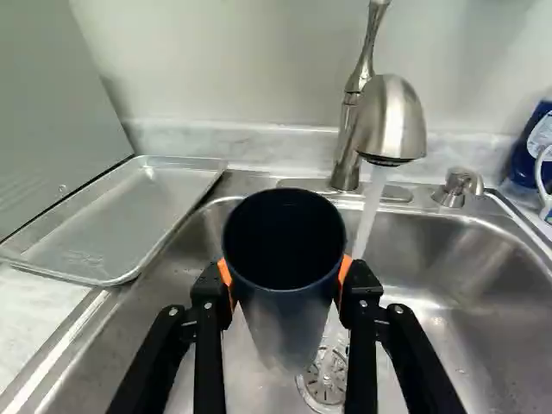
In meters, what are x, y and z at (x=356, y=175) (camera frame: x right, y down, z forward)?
(0.131, -0.072, 0.368)

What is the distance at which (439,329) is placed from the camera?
0.393m

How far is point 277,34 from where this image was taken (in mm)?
359

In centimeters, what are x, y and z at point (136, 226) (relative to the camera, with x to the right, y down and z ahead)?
(-24.1, 1.7, 33.8)

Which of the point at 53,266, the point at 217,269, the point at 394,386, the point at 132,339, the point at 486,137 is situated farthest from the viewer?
the point at 486,137

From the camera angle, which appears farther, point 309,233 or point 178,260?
point 178,260

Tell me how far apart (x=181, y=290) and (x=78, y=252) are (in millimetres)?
155

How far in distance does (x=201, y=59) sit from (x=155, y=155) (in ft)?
0.815

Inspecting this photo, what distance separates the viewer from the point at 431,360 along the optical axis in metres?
0.092

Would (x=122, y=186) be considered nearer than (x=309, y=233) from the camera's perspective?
No

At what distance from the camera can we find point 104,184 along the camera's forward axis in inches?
16.24

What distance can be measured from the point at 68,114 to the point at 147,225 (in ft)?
0.786

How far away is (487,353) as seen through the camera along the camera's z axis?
1.036 ft

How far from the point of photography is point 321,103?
41.9cm

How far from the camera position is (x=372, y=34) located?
0.261 meters

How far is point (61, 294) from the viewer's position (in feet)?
0.808

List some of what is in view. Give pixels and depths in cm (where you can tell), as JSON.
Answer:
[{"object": "soap pump", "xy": [459, 185], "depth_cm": 35.5}, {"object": "metal tray", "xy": [116, 220], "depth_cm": 35.2}, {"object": "drain", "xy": [326, 380]}, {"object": "faucet", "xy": [392, 121], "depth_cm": 14.3}, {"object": "dark blue cup", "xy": [288, 310], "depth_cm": 11.0}]

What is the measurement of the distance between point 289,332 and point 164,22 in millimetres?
542
